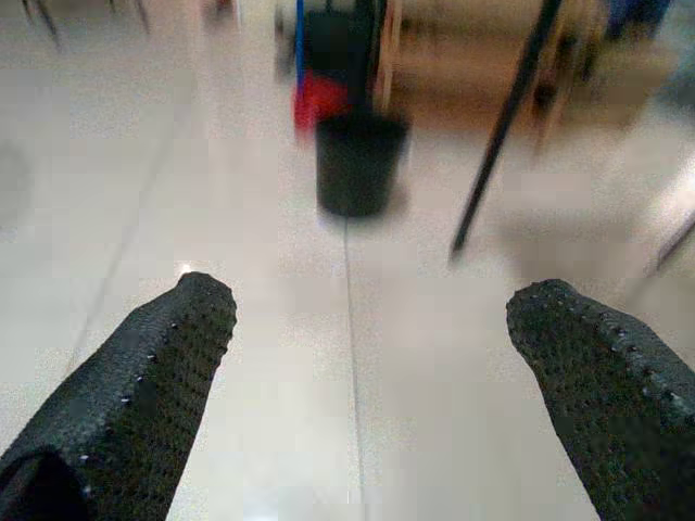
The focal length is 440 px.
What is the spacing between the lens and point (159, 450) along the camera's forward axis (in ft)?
0.218

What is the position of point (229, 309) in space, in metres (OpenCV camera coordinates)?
(-0.027, 0.012, 0.102)

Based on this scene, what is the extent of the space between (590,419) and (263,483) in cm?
75.4

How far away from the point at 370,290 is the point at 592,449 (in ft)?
3.100

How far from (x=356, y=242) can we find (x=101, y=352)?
1.050 metres

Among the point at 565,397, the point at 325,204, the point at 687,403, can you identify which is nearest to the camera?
the point at 687,403

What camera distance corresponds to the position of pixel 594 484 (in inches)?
2.98

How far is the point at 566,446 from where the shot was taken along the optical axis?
84 mm

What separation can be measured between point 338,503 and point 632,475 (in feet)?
2.470

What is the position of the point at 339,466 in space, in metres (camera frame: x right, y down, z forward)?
(-0.011, 0.361, 0.755)

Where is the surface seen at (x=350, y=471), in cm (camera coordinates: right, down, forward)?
(0.8, 36.9, 75.3)

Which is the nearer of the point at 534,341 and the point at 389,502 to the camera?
the point at 534,341

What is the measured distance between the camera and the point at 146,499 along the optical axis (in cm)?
6.4

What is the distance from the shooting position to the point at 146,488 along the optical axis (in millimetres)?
64

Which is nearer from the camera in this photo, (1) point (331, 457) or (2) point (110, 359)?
(2) point (110, 359)

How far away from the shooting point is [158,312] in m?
0.077

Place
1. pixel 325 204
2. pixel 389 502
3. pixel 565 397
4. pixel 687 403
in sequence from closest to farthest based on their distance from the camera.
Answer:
1. pixel 687 403
2. pixel 565 397
3. pixel 389 502
4. pixel 325 204

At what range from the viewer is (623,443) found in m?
0.068

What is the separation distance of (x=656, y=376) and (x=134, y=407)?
7.4 centimetres

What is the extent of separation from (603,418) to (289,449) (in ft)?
2.521

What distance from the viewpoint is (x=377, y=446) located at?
78.7cm

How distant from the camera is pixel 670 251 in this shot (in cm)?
116.5
